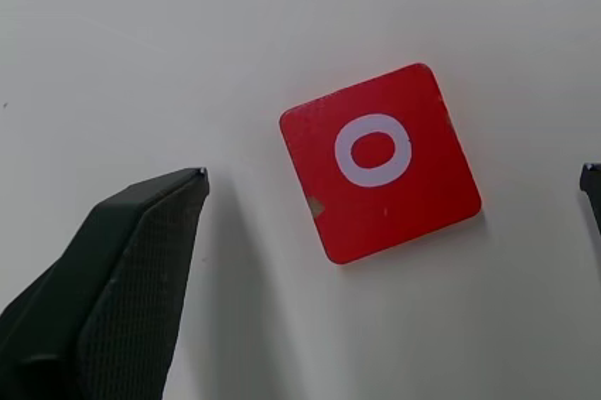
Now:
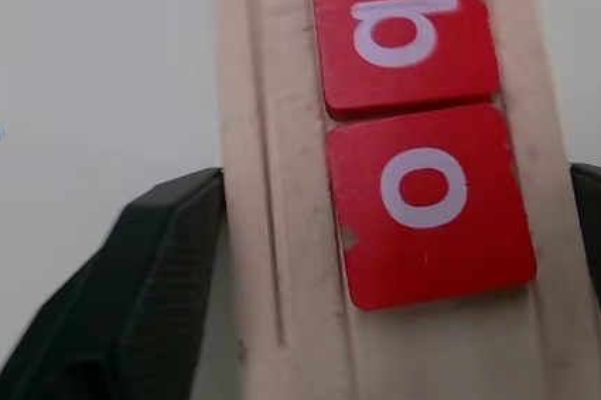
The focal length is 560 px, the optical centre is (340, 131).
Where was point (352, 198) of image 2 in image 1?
moved
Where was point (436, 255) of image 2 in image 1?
moved
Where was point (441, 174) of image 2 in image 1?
moved
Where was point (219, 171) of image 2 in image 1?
on the gripper
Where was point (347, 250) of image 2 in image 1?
moved
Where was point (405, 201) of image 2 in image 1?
moved
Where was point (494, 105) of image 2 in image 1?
moved
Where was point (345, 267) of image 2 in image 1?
moved
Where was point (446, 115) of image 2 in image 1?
moved
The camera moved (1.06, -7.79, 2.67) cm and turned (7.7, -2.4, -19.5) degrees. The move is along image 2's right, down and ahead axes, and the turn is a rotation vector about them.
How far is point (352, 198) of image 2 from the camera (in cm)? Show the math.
Same point in image 1: it moved, so can't triangulate
Depth by eye ~ 8.8 cm
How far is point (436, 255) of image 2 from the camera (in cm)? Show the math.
Same point in image 1: it moved, so can't triangulate
Depth by eye ~ 8.4 cm
